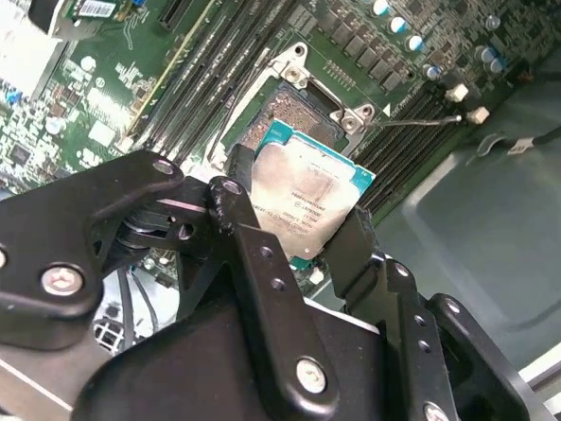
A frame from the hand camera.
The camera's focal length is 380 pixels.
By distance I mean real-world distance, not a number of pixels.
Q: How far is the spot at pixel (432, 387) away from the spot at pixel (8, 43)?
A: 25.9 centimeters.
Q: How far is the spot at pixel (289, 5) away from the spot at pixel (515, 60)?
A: 14.1 centimeters.
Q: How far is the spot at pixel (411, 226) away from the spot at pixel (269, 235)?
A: 17.5 centimeters.
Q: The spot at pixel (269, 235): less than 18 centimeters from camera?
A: Yes.
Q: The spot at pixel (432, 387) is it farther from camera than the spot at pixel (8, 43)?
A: No.
